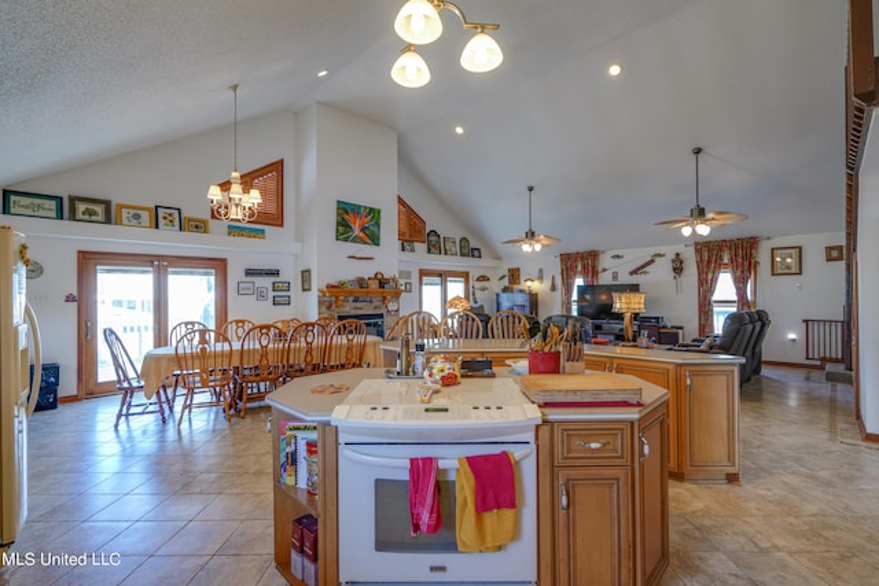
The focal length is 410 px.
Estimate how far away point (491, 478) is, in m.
1.50
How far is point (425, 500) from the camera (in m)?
1.48
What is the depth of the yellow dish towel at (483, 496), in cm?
149.3
